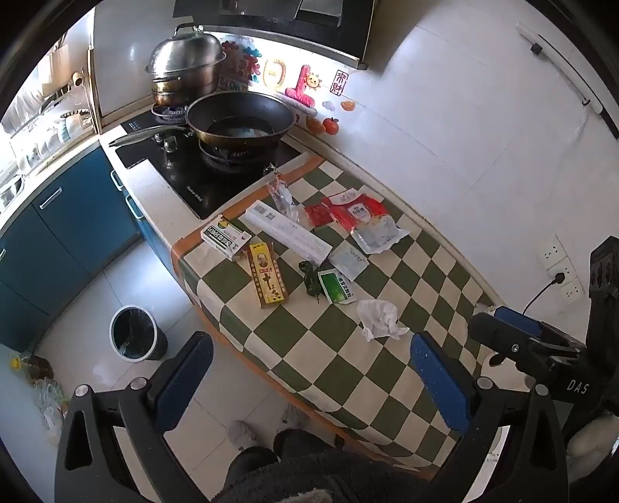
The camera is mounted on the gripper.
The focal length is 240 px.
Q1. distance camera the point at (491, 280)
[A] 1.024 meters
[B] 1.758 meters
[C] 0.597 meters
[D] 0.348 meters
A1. C

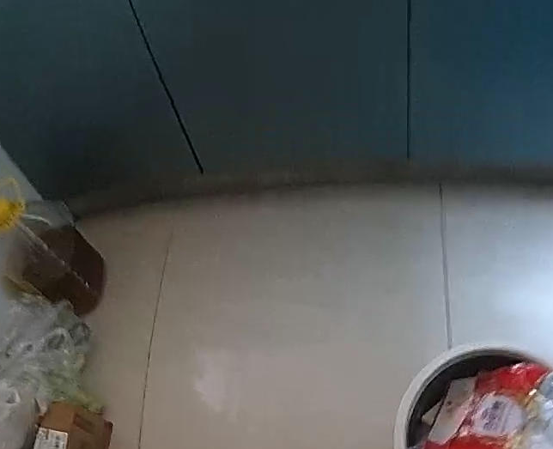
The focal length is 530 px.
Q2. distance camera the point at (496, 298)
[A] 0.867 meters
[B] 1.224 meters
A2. A

